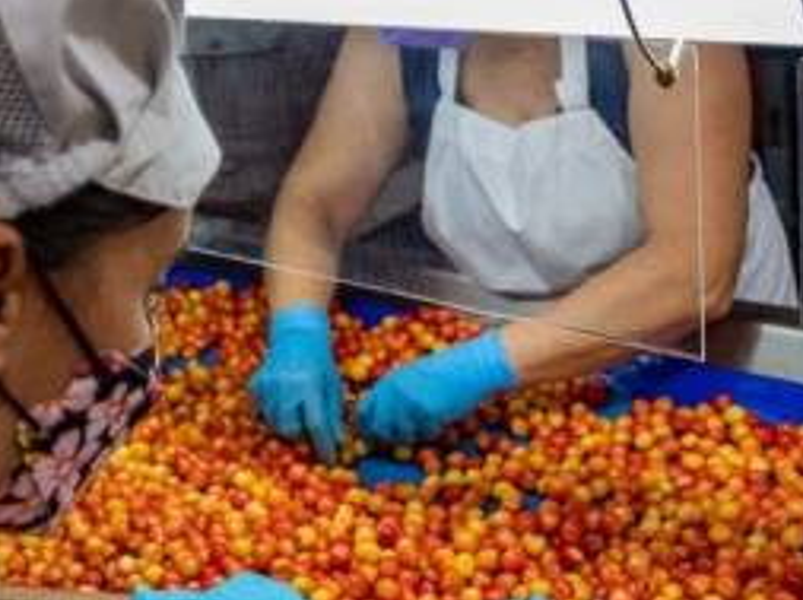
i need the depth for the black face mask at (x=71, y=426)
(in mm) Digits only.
725
